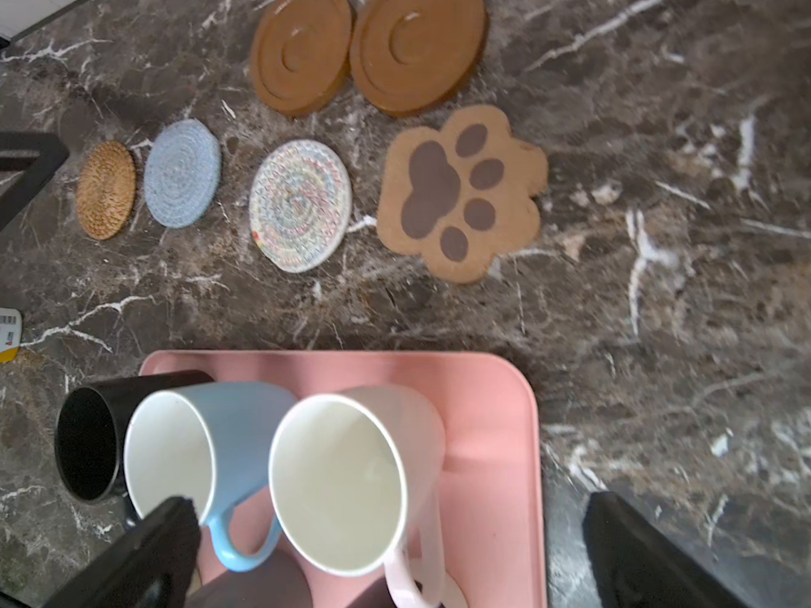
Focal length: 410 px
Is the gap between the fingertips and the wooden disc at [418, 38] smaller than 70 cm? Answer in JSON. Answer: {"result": true}
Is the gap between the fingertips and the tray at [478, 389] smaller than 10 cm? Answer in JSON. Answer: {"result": false}
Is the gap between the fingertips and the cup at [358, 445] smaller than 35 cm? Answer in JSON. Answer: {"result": true}
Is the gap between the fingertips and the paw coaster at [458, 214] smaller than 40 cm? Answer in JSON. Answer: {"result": true}
